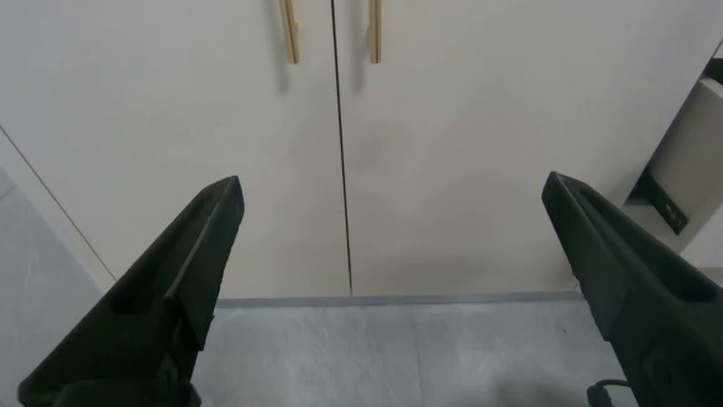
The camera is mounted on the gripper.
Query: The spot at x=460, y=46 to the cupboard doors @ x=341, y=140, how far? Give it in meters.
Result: 0.158 meters.
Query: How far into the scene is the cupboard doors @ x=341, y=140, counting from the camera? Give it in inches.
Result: 18.0 inches.
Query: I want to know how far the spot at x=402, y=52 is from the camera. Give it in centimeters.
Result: 38.7 centimeters.
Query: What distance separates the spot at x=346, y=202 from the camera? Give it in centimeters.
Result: 52.1 centimeters.
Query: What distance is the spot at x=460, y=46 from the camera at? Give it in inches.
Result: 15.1 inches.
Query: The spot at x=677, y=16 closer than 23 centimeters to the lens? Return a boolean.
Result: False
